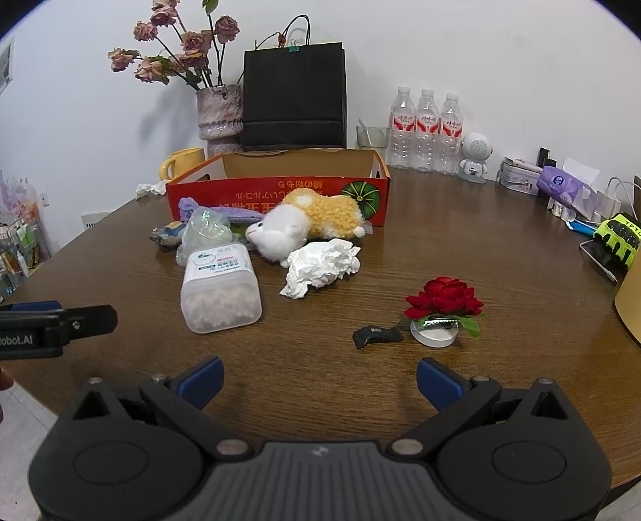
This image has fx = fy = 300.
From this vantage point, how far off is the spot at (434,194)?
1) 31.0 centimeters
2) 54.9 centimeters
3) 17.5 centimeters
2)
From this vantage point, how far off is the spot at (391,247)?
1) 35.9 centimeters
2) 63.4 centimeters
1)
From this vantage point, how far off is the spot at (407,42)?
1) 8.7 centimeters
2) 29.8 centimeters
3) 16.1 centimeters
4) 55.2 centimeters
4)
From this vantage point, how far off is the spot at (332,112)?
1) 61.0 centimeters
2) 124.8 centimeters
1)
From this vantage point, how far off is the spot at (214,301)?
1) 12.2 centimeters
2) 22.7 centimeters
2)
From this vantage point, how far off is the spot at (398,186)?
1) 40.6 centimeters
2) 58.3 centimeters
2)
